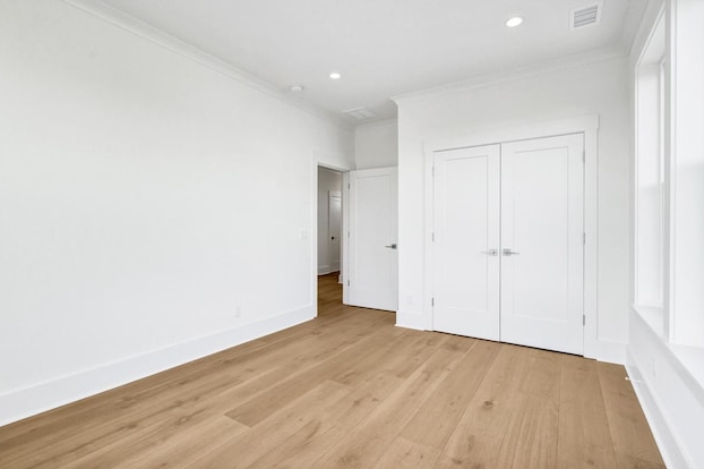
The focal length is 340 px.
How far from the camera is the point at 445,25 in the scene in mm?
2743

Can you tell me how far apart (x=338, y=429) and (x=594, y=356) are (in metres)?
2.59

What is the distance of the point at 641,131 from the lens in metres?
2.77

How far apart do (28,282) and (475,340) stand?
3842 mm

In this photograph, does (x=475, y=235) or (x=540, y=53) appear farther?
(x=475, y=235)

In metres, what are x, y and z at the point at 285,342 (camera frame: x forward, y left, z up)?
(3.65, 0.71, -1.15)

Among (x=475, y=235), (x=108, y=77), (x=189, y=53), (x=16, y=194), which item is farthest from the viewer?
(x=475, y=235)

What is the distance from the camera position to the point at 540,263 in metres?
3.47

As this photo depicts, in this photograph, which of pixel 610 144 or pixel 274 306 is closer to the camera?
pixel 610 144

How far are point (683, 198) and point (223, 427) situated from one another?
287 cm

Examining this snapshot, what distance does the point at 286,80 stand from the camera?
12.4 ft

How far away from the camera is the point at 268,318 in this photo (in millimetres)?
3934

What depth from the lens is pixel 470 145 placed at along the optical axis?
3802 mm

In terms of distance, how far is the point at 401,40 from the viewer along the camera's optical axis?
2.96 m

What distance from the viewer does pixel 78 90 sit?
7.85ft

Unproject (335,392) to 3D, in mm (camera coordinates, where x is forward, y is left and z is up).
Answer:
(2540, 123, -1166)

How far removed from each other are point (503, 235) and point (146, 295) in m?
3.42

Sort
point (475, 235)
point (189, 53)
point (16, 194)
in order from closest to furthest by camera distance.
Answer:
point (16, 194), point (189, 53), point (475, 235)

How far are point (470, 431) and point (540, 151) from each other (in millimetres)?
2705

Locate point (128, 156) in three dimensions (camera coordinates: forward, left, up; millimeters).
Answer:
(2677, 1761, 610)

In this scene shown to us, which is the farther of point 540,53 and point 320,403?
point 540,53

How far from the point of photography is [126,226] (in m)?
2.66

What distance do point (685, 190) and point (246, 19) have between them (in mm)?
3067
